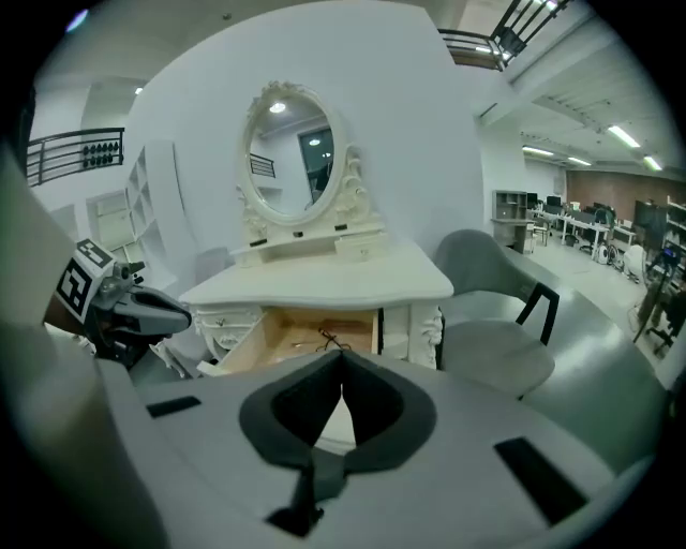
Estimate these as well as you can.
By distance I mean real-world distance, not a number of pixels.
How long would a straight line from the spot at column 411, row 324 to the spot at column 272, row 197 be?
802 millimeters.
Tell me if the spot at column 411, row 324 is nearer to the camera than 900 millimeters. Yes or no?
Yes.
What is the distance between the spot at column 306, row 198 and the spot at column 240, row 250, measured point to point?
404 millimeters.
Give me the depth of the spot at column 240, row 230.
823 millimeters.
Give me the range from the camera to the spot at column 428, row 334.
350 millimeters.
